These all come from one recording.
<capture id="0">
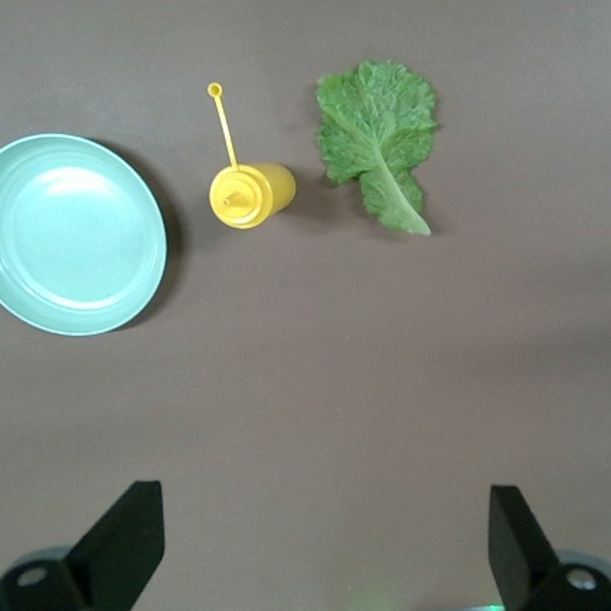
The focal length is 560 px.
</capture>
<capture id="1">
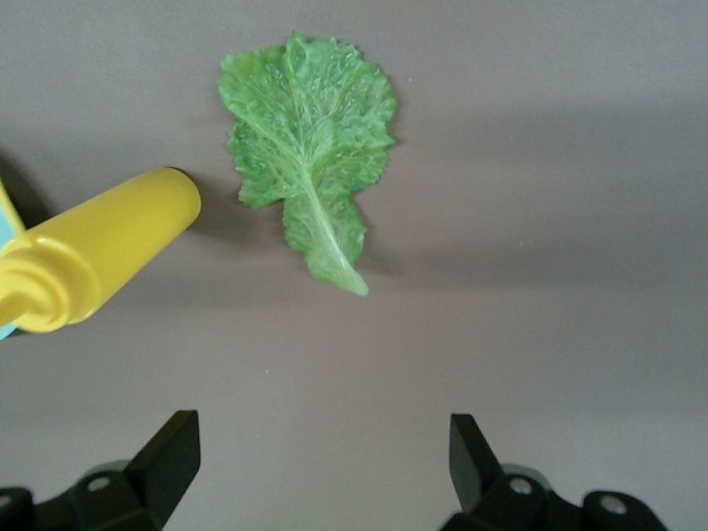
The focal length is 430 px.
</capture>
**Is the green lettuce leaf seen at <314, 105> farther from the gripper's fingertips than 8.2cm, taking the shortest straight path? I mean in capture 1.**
yes

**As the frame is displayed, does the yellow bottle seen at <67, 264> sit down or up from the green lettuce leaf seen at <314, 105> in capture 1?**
down

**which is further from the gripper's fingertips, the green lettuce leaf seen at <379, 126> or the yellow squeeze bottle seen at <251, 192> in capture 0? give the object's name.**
the green lettuce leaf

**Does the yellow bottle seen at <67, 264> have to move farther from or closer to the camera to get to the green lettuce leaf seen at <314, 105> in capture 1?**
farther

